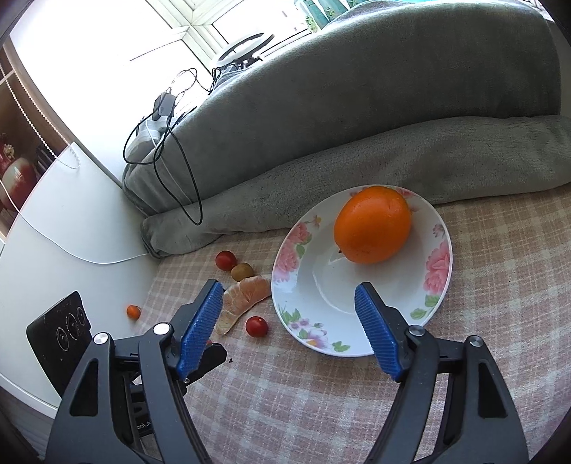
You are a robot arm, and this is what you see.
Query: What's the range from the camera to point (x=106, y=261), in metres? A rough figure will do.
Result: approx. 0.41m
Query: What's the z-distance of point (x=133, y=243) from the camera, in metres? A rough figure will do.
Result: approx. 0.48m
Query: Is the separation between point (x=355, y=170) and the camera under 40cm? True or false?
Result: true
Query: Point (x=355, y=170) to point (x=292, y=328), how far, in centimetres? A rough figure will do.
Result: approx. 18cm
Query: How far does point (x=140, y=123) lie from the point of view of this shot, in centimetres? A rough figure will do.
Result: approx. 36cm
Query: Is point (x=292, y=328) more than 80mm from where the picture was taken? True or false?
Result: true
